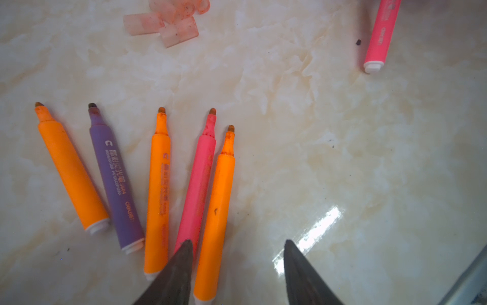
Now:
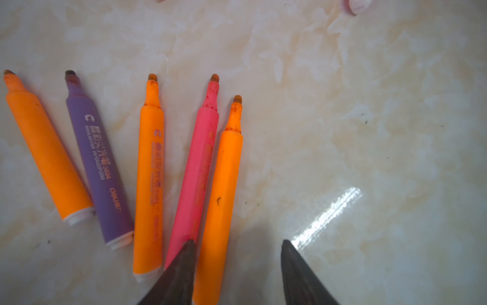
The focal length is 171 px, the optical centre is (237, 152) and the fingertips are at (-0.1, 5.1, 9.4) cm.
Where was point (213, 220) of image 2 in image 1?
[211, 228]
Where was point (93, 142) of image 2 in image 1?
[112, 164]
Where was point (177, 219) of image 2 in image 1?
[182, 227]
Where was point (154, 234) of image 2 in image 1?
[161, 240]
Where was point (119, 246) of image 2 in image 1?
[132, 250]
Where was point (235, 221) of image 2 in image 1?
[229, 228]
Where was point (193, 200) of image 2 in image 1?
[195, 211]
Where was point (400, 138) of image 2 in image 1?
[359, 159]
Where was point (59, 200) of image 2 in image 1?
[82, 213]
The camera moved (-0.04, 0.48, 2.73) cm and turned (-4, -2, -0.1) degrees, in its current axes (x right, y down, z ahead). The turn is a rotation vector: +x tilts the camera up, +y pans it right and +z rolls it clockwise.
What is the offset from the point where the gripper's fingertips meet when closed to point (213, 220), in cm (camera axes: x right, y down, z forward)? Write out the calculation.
In image 1: (211, 228)
Lens distortion: small
Without the rotation = (211, 228) rotated by (4, 2, 0.1) degrees = (218, 214)
Disparity in y = 214 - 220 = -6 px, too small to triangulate
Estimated depth ~ 9.9 cm
Right of the camera ~ -1.4 cm
Down from the camera ~ 3.7 cm
Offset = (right, down, depth) - fingertips = (-1.4, 3.7, 9.9) - (-0.1, 5.1, 9.4) = (-1.3, -1.4, 0.5) cm
Would the fingertips close on that exact spot? maybe
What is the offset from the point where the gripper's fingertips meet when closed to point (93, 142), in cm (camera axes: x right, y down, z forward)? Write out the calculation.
In image 1: (112, 164)
Lens distortion: small
Without the rotation = (112, 164) rotated by (4, 2, 0.1) degrees = (121, 152)
Disparity in x = 121 - 93 = 28 px
Pixels from centre = 121 - 237 = -116 px
Depth = (focal length * move right - pixels from centre * move ahead) / disparity = (171 * (-0.04) - (-116) * 2.73) / 28 = (-6.84 - (-316.68)) / 28 = 309.84 / 28 = 11.1 cm
Right of the camera = (x - centre x) * depth / focal length = (93 - 237) * 11.1 / 171 = -9.3 cm
Down from the camera = (y - centre y) * depth / focal length = (142 - 152) * 11.1 / 171 = -0.6 cm
Offset = (right, down, depth) - fingertips = (-9.3, -0.6, 11.1) - (-0.1, 5.1, 9.4) = (-9.2, -5.7, 1.7) cm
Would the fingertips close on that exact spot? no
